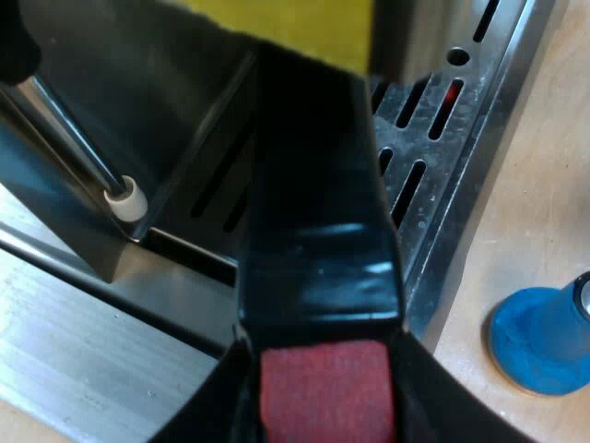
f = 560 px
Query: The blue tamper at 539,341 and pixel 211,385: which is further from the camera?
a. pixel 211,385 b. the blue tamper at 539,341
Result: b
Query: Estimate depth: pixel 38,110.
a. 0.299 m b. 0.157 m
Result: b
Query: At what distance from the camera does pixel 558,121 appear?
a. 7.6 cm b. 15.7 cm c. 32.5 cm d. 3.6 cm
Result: c
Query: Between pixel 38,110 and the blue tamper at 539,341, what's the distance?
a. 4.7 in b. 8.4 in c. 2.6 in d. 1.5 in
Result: b
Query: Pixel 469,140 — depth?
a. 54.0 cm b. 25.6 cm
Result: b
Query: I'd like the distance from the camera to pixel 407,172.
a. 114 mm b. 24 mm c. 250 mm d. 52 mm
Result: c
